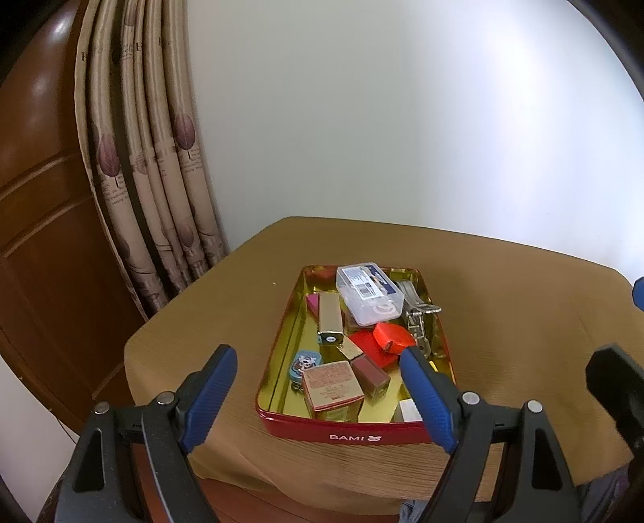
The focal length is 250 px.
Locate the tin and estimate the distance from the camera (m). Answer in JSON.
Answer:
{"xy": [342, 431], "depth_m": 0.198}

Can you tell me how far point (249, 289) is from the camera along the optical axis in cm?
49.2

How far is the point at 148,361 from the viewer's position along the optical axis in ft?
1.108

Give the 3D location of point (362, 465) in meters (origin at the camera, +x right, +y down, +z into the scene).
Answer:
(0.047, 0.203, 0.202)

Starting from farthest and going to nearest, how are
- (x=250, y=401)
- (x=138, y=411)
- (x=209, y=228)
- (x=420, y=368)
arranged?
(x=209, y=228) > (x=250, y=401) > (x=420, y=368) > (x=138, y=411)

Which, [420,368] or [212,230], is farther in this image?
[212,230]

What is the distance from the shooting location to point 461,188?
0.525 m

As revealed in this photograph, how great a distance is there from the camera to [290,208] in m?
0.848

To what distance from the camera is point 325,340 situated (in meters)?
0.322

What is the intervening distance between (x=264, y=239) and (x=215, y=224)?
0.480 metres

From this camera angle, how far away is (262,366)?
0.332 m

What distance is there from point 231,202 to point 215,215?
14.0 centimetres

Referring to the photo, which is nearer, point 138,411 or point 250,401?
point 138,411

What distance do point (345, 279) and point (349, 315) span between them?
0.189 feet

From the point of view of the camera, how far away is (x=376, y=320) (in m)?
0.344

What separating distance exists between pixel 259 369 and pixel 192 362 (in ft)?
0.390

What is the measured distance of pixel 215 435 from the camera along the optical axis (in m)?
0.259

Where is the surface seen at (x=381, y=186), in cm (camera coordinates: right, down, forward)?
(17.7, -24.9, 64.5)
